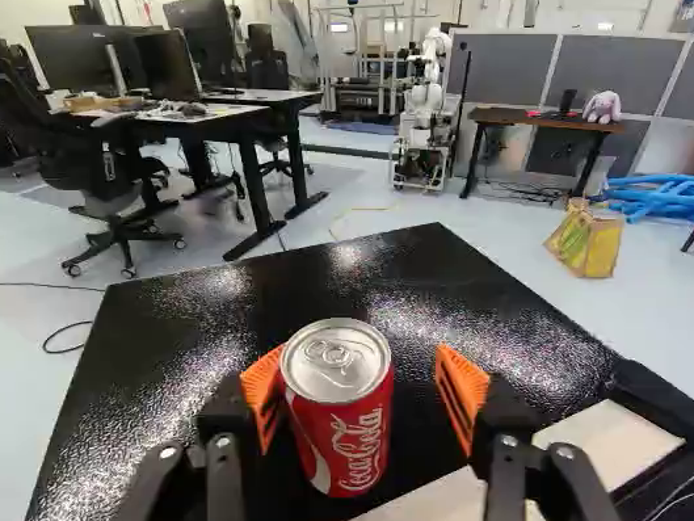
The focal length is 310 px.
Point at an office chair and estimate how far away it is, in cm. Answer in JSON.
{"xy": [78, 155], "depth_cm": 143.0}
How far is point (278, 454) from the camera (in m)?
0.225
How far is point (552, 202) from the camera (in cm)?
275.3
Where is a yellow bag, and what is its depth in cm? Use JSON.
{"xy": [585, 238], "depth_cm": 180.4}
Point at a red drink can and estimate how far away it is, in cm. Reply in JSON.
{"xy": [340, 414], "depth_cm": 14.1}
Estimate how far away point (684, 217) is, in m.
2.424
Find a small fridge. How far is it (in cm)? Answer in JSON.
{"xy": [207, 353], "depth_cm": 29.8}
